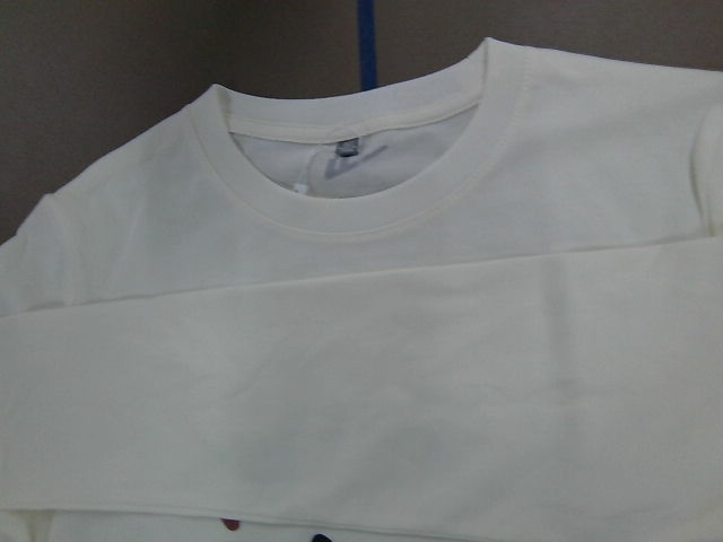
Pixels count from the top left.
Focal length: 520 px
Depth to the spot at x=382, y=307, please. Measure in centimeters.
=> About 29.4 cm
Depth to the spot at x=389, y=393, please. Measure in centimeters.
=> About 28.7 cm
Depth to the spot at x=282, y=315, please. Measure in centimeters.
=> About 30.2 cm
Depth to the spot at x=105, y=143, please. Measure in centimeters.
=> About 33.7 cm
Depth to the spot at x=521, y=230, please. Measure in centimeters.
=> About 28.7 cm
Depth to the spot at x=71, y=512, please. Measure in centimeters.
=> About 30.6 cm
